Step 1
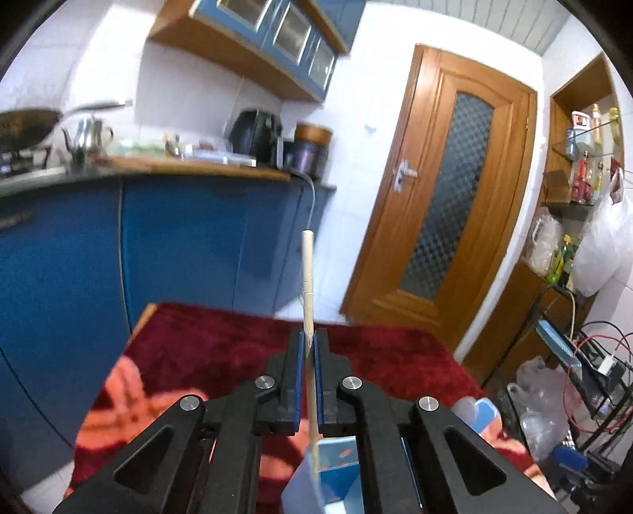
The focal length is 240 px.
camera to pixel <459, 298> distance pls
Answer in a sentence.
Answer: From the lens, pixel <459, 298> is about 129.2 cm away.
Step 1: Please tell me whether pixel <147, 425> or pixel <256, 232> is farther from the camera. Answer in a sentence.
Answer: Seen from the camera, of pixel <147, 425> and pixel <256, 232> the further one is pixel <256, 232>.
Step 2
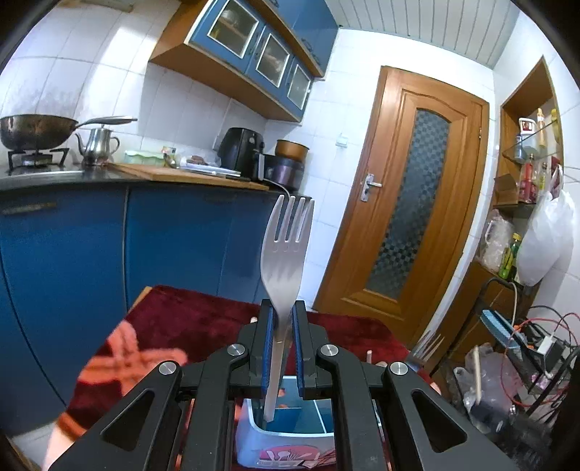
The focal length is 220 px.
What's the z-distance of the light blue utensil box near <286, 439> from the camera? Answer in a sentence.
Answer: The range from the camera to the light blue utensil box near <286, 439> is 11.9 cm.
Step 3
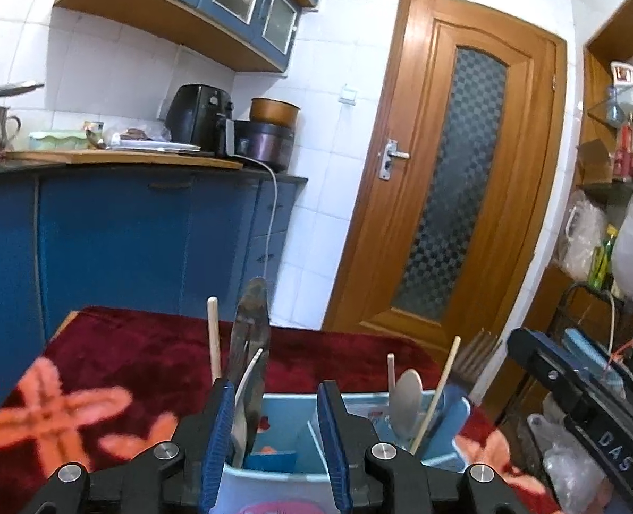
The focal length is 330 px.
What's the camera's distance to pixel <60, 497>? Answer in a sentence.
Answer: Pixel <60, 497> lies at roughly 3.9 cm from the camera.
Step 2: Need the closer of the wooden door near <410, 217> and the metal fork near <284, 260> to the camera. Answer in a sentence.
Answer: Of the wooden door near <410, 217> and the metal fork near <284, 260>, the one in front from the camera's view is the metal fork.
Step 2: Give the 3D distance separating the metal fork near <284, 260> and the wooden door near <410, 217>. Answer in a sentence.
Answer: In the real scene, the metal fork near <284, 260> and the wooden door near <410, 217> are separated by 139.0 cm, point to point.
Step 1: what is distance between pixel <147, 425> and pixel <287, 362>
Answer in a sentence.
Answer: As the crow flies, pixel <147, 425> to pixel <287, 362> is 20.6 cm.
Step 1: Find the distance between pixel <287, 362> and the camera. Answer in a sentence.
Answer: The distance from the camera to pixel <287, 362> comes out to 9.3 cm.
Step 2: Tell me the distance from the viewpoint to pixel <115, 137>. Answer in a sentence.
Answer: The photo places pixel <115, 137> at a depth of 65.9 cm.
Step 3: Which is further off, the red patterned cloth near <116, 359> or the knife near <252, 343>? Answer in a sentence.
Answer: Comparing how far the red patterned cloth near <116, 359> and the knife near <252, 343> are from the camera, the farther is the red patterned cloth.
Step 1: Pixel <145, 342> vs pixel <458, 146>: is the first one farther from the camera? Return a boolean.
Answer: false
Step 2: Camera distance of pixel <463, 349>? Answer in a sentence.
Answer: Pixel <463, 349> is at a depth of 57.4 cm.
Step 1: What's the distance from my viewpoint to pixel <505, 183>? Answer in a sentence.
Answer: Along the camera's viewing axis, pixel <505, 183> is 100.7 cm out.
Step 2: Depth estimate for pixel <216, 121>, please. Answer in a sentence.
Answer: Seen from the camera, pixel <216, 121> lies at a depth of 116.8 cm.
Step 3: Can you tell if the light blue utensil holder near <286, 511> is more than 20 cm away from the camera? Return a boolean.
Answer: false
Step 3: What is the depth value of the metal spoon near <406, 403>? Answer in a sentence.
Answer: In camera coordinates, the metal spoon near <406, 403> has a depth of 18.5 cm.
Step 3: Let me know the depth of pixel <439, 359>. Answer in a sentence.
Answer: Pixel <439, 359> is at a depth of 145.7 cm.
